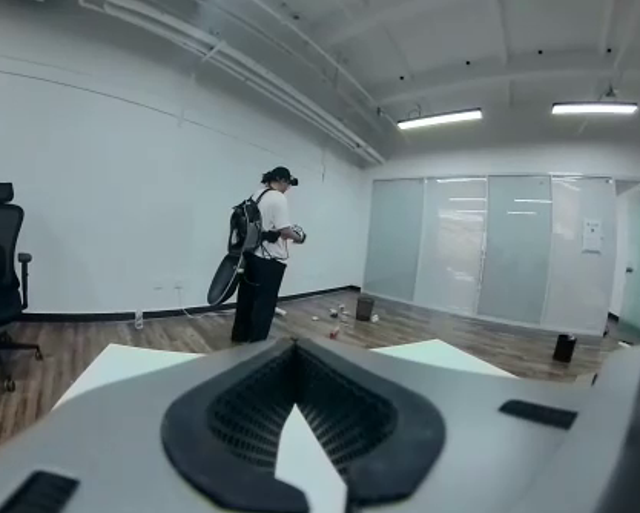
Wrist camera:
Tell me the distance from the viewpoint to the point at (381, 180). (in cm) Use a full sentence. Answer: From the viewpoint of this photo, the point at (381, 180) is 461.4 cm away.
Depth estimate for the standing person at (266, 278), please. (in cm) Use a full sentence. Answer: The estimated depth of the standing person at (266, 278) from the camera is 172.8 cm.
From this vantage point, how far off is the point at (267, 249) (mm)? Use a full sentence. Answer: The point at (267, 249) appears at a camera distance of 1688 mm.
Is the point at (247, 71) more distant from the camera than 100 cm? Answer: yep
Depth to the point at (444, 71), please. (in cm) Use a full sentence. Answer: The z-distance from the camera to the point at (444, 71) is 264.1 cm.
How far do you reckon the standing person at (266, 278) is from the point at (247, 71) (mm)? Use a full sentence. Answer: The point at (247, 71) lies at a distance from the standing person at (266, 278) of about 2136 mm.
